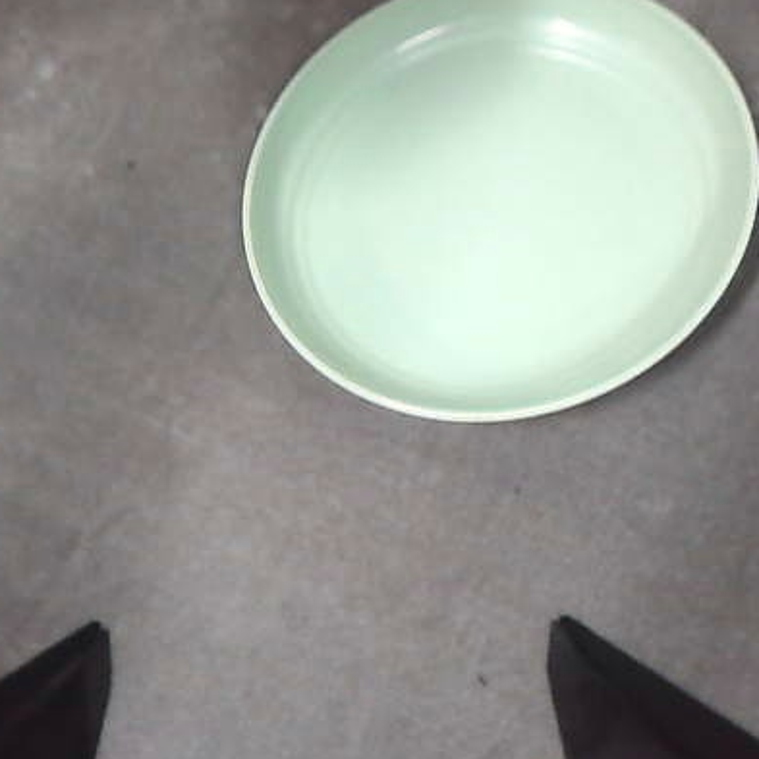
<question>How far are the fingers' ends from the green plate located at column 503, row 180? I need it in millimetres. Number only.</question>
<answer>294</answer>
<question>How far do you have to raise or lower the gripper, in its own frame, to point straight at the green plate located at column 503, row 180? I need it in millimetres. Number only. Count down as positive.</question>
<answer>-41</answer>
